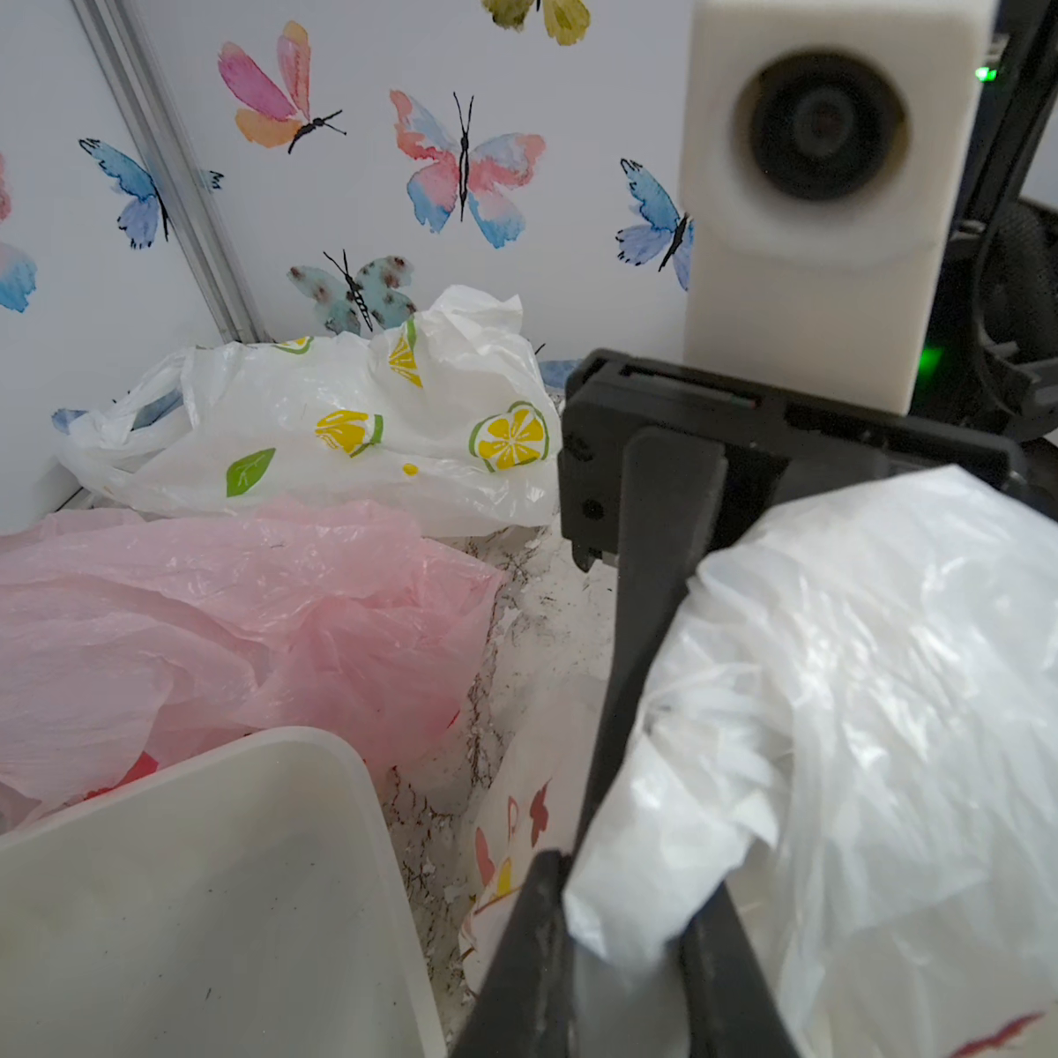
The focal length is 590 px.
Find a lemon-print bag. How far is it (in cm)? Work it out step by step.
Position in the image: (414, 420)
Opposite edges: (71, 471), (548, 398)
Span in the image = √((548 - 71)² + (471 - 398)²) = 483 px
Actual span ≈ 38.8 cm
Depth = focal length · actual span / span in the image = 590 · 38.8 / 483 = 47.4 cm
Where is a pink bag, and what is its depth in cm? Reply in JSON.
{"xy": [179, 633], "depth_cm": 27.7}
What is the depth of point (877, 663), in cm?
8.3
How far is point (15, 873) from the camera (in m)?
0.27
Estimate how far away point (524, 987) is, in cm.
6.6
